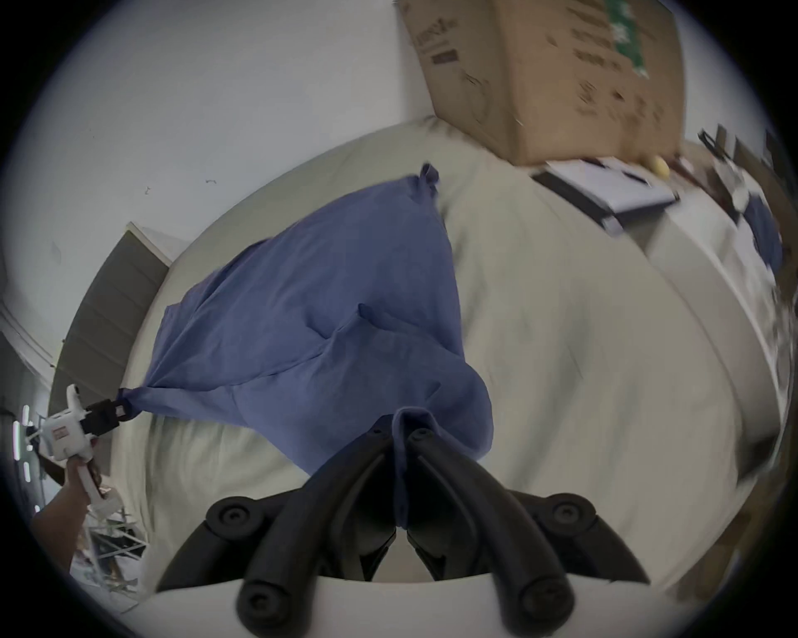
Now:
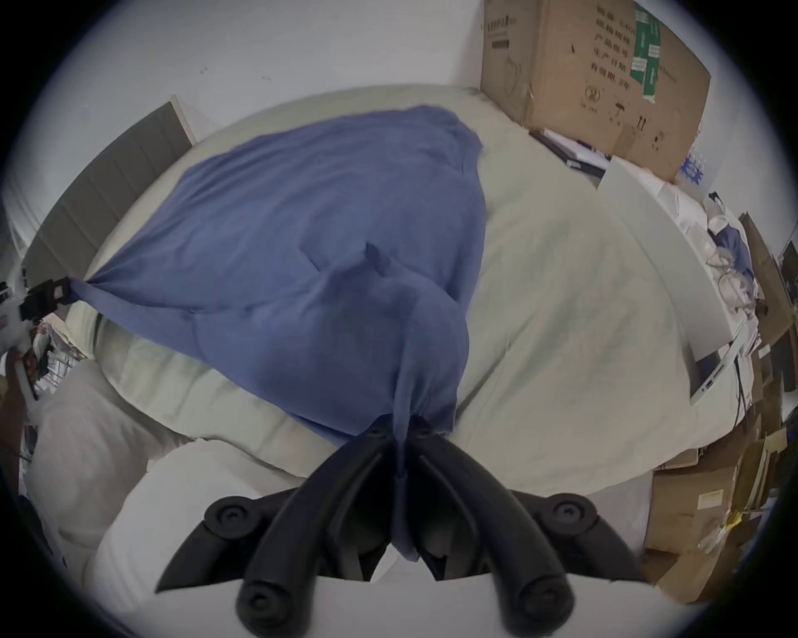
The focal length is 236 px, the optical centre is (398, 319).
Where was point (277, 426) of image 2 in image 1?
out of view
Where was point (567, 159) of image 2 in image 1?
[604, 214]
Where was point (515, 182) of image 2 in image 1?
[568, 332]
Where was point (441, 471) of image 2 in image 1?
on the gripper
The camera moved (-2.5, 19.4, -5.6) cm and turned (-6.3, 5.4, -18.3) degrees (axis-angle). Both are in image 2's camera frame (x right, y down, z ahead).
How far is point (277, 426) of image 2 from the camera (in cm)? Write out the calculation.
In image 1: out of view, so can't triangulate
Estimated depth ≈ 12.2 cm
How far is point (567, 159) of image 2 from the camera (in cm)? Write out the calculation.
In image 1: (604, 214)
Lens distortion: too large to triangulate
Estimated depth ≈ 26.4 cm
